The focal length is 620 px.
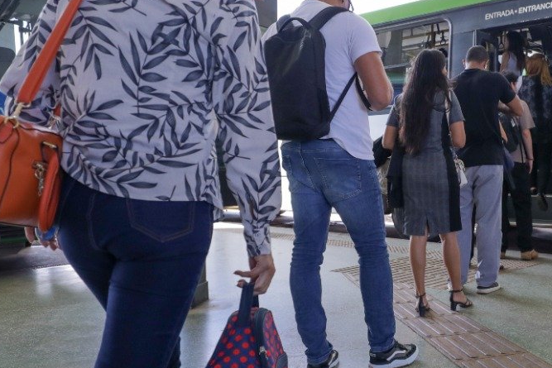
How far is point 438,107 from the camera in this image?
3775mm

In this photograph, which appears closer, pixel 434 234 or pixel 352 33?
pixel 352 33

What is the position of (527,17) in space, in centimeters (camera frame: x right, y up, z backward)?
(292, 196, -687)

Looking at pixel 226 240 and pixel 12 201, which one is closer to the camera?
pixel 12 201

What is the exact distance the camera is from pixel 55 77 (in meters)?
1.62

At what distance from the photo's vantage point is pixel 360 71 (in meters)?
2.85

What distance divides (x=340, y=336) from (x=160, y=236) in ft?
8.52

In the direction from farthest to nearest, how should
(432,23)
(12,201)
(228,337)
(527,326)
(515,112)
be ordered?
(432,23) > (515,112) > (527,326) > (228,337) > (12,201)

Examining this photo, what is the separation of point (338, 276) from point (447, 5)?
13.8 ft

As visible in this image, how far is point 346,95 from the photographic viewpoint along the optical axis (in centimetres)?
290

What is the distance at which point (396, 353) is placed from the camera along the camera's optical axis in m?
3.13

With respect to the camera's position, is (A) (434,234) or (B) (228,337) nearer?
(B) (228,337)

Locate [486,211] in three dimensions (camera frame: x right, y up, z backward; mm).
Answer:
(1680, -218, -4771)

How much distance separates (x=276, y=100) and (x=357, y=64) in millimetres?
404

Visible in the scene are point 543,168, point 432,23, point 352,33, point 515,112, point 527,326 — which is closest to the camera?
point 352,33

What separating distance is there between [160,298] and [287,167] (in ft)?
5.39

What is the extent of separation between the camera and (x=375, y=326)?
308cm

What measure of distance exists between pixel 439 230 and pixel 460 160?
3.21 feet

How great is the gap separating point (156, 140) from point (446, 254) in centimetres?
303

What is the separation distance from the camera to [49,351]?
153 inches

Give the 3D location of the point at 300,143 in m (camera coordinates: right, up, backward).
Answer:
(0.13, 0.19, -2.97)

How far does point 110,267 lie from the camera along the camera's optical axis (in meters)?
1.53

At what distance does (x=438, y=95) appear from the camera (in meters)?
3.80
